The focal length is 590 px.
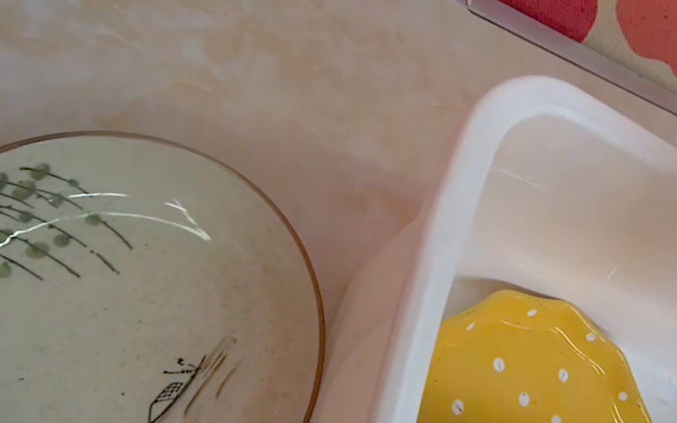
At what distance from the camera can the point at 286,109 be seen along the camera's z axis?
1.207 ft

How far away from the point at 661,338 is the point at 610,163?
21.1cm

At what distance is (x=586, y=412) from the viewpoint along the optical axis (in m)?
0.318

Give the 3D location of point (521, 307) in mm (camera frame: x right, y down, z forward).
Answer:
(106, 53, 330)

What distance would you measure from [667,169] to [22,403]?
0.929 ft

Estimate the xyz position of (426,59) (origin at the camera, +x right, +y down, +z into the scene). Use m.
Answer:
(0.063, -0.100, 0.408)

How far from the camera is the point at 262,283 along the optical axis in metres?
0.321

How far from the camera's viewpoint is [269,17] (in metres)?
0.380

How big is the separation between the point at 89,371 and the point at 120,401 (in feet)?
0.058

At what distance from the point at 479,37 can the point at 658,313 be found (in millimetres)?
227

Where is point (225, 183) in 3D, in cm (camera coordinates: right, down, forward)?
(-5.0, -1.3, 31.3)

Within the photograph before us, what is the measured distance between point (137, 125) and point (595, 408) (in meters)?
0.287

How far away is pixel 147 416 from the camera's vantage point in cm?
30.2

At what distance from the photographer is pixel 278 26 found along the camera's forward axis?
14.99 inches

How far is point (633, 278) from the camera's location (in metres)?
0.320

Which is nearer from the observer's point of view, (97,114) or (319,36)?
(97,114)

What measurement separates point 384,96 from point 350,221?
8.4cm

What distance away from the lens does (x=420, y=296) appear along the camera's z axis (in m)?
0.166

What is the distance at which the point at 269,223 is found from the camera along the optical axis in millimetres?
315
